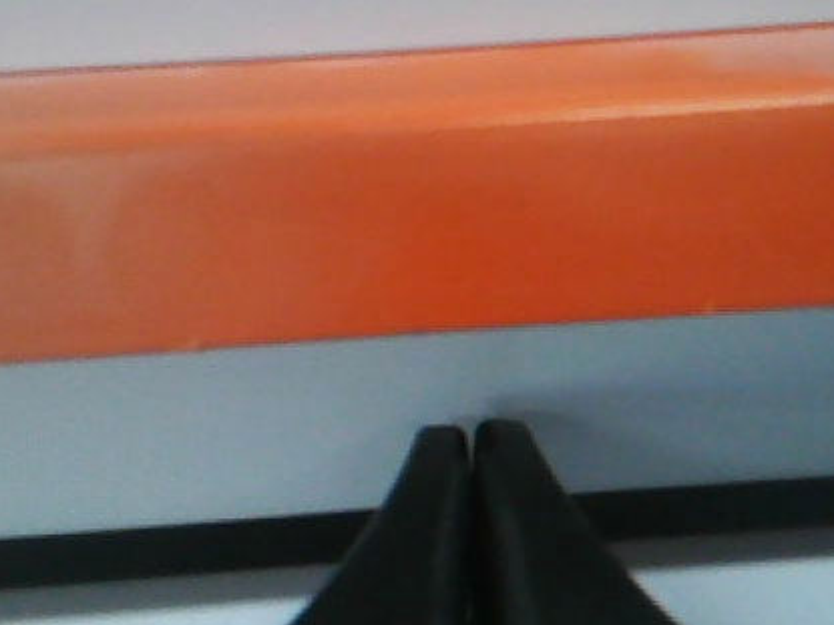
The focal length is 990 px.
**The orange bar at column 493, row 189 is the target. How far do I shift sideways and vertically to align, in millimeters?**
2mm right, then 41mm up

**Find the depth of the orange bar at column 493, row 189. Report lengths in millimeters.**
about 97mm

